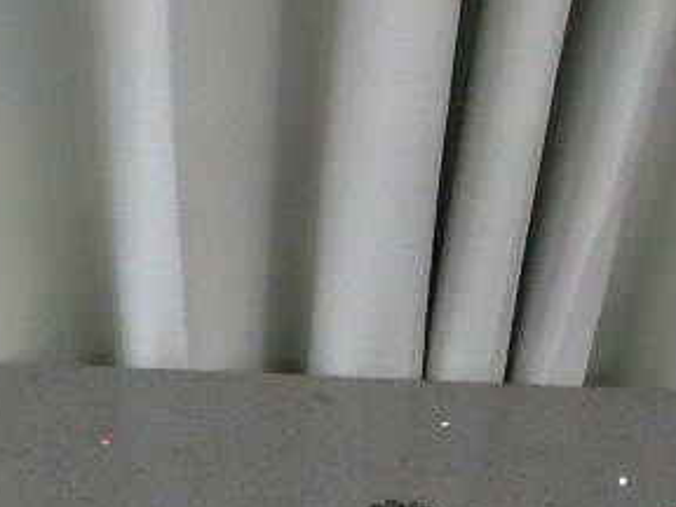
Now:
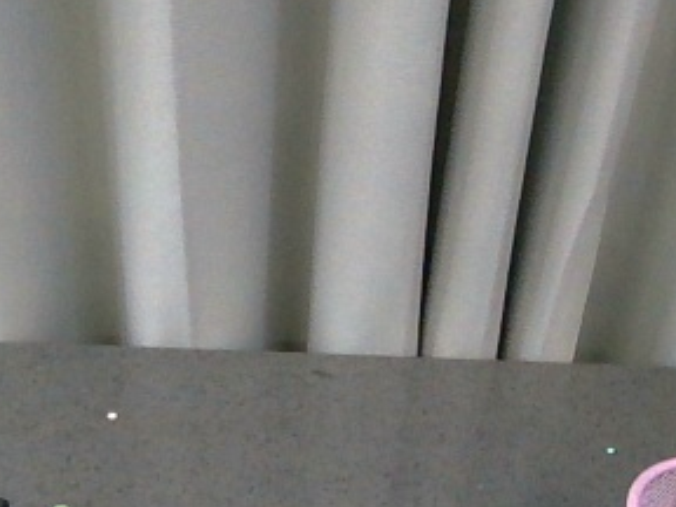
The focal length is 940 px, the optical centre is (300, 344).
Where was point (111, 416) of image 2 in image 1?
[104, 442]
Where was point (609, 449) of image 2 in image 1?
[621, 480]
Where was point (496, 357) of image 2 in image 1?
[503, 380]
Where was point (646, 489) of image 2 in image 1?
out of view
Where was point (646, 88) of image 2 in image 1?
[663, 103]
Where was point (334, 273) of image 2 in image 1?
[336, 292]
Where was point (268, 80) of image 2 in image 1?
[269, 94]
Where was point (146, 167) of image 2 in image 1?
[142, 183]
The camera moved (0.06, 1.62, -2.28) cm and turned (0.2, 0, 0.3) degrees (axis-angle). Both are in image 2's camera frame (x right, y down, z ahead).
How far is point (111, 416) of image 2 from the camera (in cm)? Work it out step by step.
Match in image 1: (104, 442)
Lens distortion: small
With the camera's turn undone = (104, 442) rotated by (-0.2, 0, -0.3) degrees = (104, 446)
Disparity in y = 446 − 416 = 30 px
Pixels from centre = 446 − 344 = 102 px
Depth = (focal length × move down − pixels from centre × move ahead) / disparity = (940 × 1.62 − 102 × (-2.28)) / 30 = (1522.8 − (-232.56)) / 30 = 1755.36 / 30 = 58.5 cm
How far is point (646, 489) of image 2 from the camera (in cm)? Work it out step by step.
Match in image 1: out of view, so can't triangulate
Depth ≈ 39.8 cm
